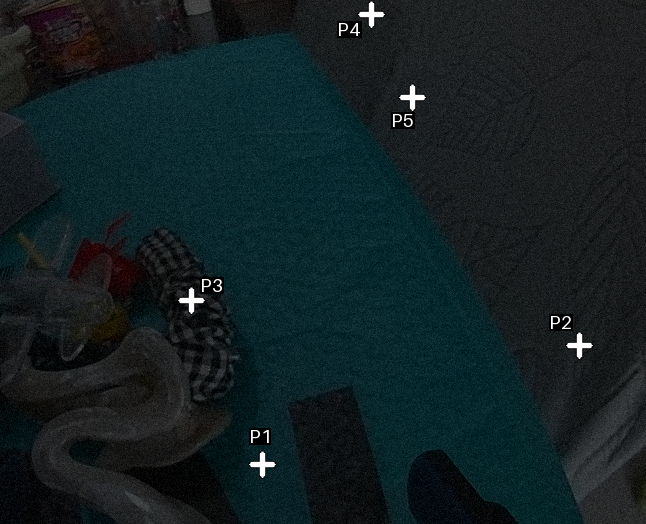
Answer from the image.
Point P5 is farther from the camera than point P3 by 27 cm.
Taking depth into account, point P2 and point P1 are 23 cm apart.
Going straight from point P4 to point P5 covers 28 cm.
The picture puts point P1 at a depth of 14 cm.
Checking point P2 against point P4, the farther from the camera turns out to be point P4.
